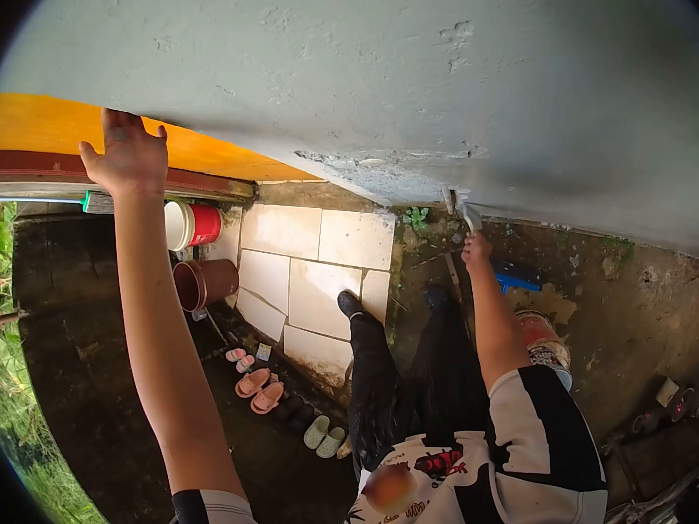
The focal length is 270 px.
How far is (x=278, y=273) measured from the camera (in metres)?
1.635

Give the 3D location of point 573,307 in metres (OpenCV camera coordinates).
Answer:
(1.233, 0.267, 1.090)

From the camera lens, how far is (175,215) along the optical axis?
137.4 cm

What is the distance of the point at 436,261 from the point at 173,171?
1364mm

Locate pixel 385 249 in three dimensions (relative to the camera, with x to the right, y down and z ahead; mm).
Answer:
(185, -64, 1387)

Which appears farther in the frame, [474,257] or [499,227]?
[499,227]

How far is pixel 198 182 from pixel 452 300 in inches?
55.00

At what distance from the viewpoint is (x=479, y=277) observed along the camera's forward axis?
1.782ft

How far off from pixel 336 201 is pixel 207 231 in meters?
0.910

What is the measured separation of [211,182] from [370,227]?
2.895 feet

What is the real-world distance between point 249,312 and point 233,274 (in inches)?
11.48

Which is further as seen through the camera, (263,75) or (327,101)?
(327,101)

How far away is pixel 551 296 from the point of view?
113.0 centimetres

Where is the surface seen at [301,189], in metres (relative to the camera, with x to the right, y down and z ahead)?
(-0.284, -0.415, 1.501)

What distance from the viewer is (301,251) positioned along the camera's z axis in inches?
60.84

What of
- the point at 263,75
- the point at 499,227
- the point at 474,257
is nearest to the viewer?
the point at 263,75

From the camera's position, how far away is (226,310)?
5.860 feet

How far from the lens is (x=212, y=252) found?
6.001ft

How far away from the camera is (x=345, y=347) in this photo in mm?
1584

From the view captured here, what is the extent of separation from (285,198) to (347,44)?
1523mm

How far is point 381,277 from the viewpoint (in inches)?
55.31

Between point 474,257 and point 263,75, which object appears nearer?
point 263,75

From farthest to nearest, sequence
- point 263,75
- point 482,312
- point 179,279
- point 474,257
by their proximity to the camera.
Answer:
1. point 179,279
2. point 474,257
3. point 482,312
4. point 263,75
